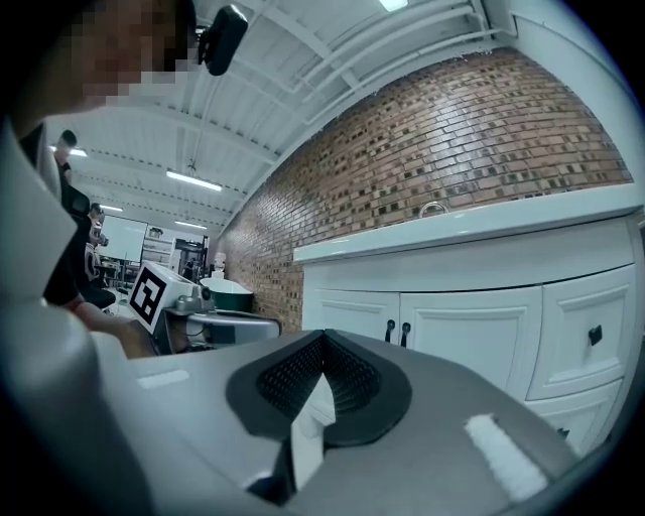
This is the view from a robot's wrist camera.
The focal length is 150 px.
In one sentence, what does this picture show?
It shows a wide-angle view from a gripper in a bright indoor room with white cabinets, a brick wall and people off to the left.
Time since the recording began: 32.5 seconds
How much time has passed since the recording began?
32.5 seconds
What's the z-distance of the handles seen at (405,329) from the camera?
0.29 metres
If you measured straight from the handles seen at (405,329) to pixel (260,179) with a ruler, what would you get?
3.14 metres
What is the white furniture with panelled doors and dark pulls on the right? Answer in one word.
Cabinet
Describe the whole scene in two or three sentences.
A fisheye view looks out over a grey gripper with a dark, textured part in the middle, towards white cabinets and a brick wall. On the left are people, one with a pixelated face, and a white block with a black-and-white square marker. Overhead is a white ceiling with exposed beams, pipes and strip lights.
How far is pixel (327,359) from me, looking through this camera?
0.10 metres
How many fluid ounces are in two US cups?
Two US cups hold 16 US fluid ounces.
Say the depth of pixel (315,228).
1.30 metres
